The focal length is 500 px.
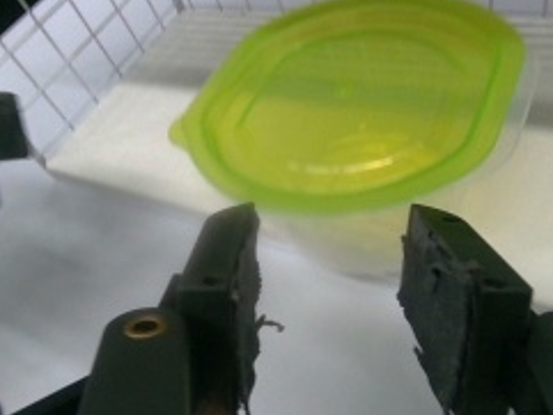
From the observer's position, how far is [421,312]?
0.096 metres

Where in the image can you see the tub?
(359, 99)

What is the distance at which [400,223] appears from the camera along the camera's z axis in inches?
7.76

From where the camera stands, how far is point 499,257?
8.1 centimetres

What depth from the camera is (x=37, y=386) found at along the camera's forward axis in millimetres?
217

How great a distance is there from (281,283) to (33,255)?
14.6 cm

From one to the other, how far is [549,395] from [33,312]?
9.47 inches

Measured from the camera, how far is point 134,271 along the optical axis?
9.52 inches

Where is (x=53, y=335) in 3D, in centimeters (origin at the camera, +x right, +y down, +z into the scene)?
(-10.4, 6.0, 23.2)

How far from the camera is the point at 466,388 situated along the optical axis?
0.256 feet

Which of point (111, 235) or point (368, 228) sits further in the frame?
point (111, 235)

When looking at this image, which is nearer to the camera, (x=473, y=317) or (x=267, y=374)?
(x=473, y=317)

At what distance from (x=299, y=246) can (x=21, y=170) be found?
0.210 metres

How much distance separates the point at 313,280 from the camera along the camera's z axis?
209mm

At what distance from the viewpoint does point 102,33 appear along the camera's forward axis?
1.343ft

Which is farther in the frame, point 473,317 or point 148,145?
point 148,145

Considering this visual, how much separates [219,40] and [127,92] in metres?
0.067

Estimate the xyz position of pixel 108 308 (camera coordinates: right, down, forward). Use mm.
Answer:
(-78, 47, 232)
